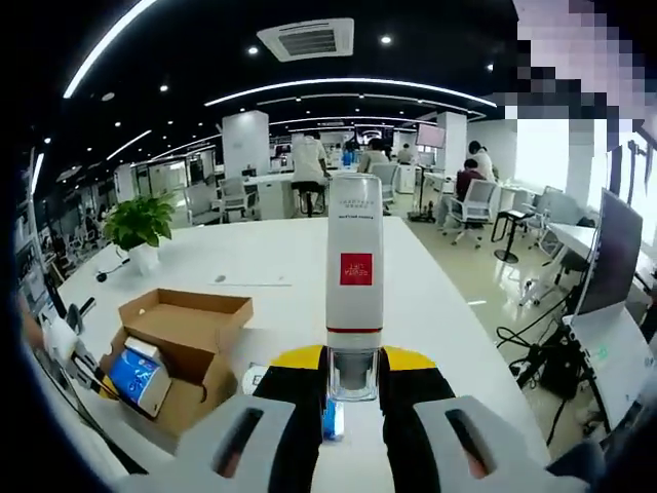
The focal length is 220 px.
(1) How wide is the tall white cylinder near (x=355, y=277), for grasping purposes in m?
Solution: About 0.027 meters.
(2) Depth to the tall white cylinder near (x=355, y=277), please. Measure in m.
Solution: About 0.103 meters.
